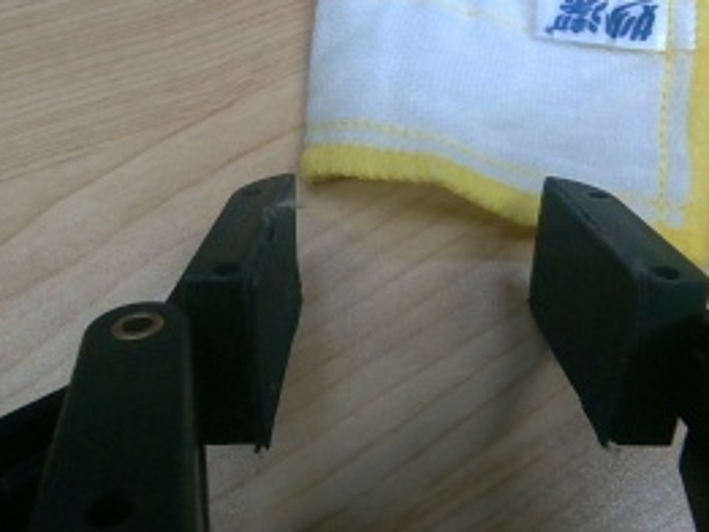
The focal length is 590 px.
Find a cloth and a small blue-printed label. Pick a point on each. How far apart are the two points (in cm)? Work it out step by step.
Cloth: pixel (522, 39), depth ≈ 12.7 cm
Small blue-printed label: pixel (615, 20), depth ≈ 12.7 cm
Offset in the image plane ≈ 2.1 cm
Depth offset = 12.7 − 12.7 = 0.0 cm
Straight-line distance = √(offset in the image plane² + depth offset²) = √(2.1² + 0.0²) = 2.1 cm
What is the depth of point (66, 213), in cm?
11.7
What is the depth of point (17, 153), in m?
0.123
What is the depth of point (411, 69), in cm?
12.3
